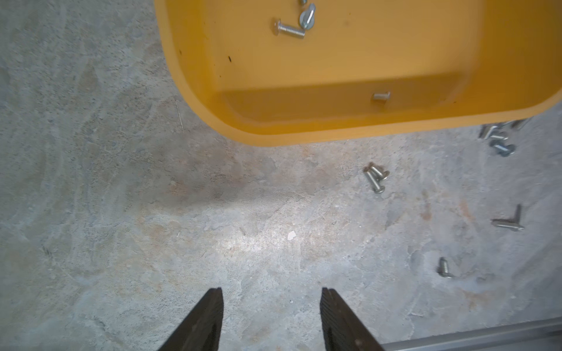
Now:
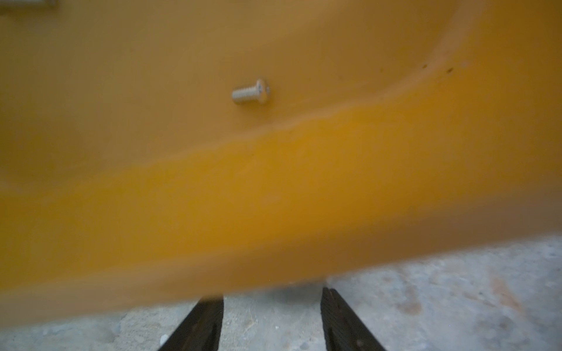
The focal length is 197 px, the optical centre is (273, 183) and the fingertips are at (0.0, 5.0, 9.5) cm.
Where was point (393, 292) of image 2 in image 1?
[420, 206]
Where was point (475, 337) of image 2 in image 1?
[452, 234]
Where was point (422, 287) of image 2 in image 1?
[432, 204]
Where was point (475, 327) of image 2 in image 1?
[452, 228]
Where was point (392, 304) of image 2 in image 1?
[418, 214]
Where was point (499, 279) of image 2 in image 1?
[463, 202]
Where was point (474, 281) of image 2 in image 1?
[453, 202]
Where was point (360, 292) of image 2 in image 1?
[405, 206]
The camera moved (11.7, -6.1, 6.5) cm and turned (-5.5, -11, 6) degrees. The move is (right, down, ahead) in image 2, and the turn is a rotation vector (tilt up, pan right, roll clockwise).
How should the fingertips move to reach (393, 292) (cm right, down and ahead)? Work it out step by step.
Same point in image 1: (420, 206)
Lens distortion: small
Without the rotation = (420, 206) rotated by (5.5, 11, -6) degrees = (490, 169)
Parallax in y = 169 - 292 = -123 px
Pixels from centre = 169 - 183 = -14 px
Depth = (focal length × move down - pixels from centre × move ahead) / parallax = (197 × (-6.1) - (-14) × 6.5) / (-123) = (-1201.7 - (-91)) / (-123) = -1110.7 / (-123) = 9.0 cm
Right of the camera ≈ 5.5 cm
Down from the camera ≈ 4.7 cm
Offset = (right, down, depth) - fingertips = (5.5, 4.7, 9.0) - (0.0, 5.0, 9.5) = (5.5, -0.3, -0.5) cm
Between the fingers? no
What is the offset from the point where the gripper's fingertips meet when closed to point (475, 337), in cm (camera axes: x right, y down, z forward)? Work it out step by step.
Same point in image 1: (452, 234)
Lens distortion: small
Without the rotation = (452, 234) rotated by (5.5, 11, -6) degrees = (537, 199)
Parallax in y = 199 - 337 = -138 px
Pixels from centre = 199 - 183 = 16 px
Depth = (focal length × move down - pixels from centre × move ahead) / parallax = (197 × (-6.1) - 16 × 6.5) / (-138) = (-1201.7 - 104) / (-138) = -1305.7 / (-138) = 9.5 cm
Right of the camera ≈ 9.9 cm
Down from the camera ≈ 7.0 cm
Offset = (right, down, depth) - fingertips = (9.9, 7.0, 9.5) - (0.0, 5.0, 9.5) = (9.9, 2.0, 0.0) cm
Between the fingers? no
